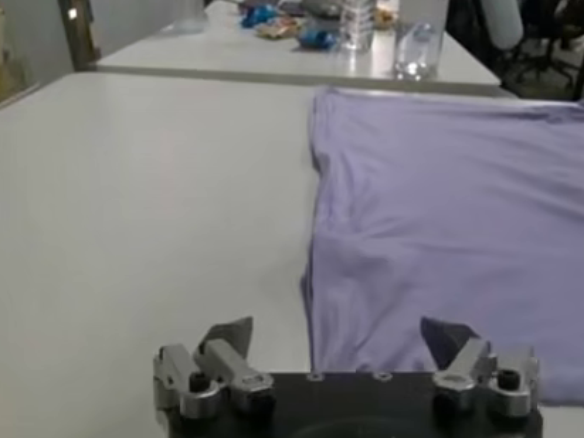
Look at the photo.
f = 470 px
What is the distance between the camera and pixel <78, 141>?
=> It's roughly 18.1 inches from the lens.
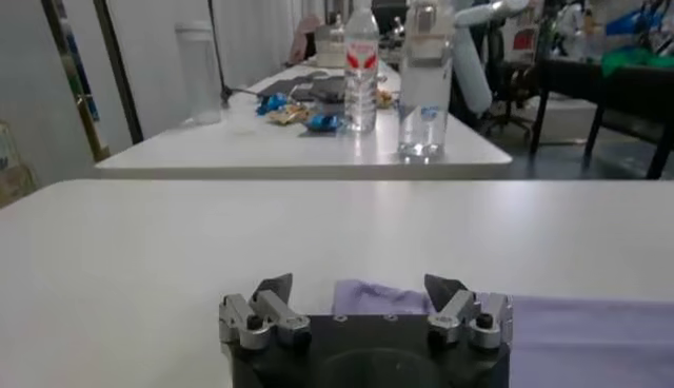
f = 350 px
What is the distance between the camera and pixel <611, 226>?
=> It's roughly 12.6 inches from the lens.
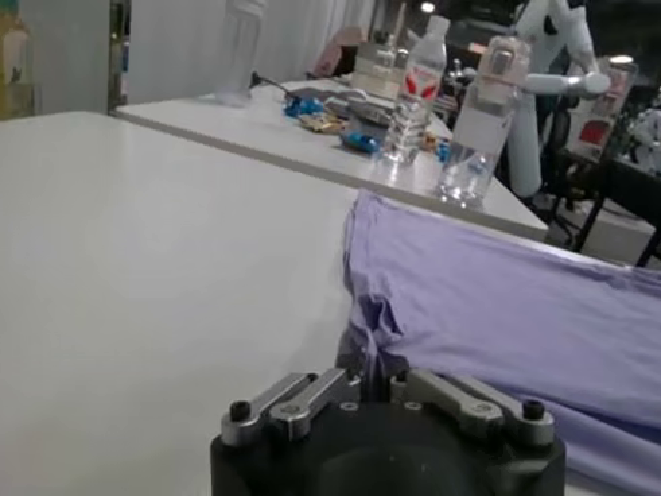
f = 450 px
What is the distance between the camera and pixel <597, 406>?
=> It's roughly 10.2 inches from the lens.
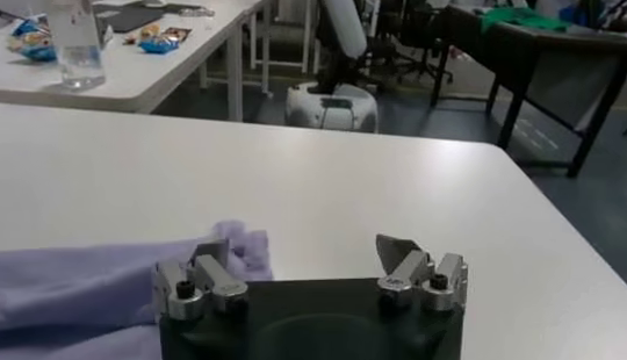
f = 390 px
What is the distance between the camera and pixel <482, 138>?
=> It's roughly 106.8 inches from the lens.
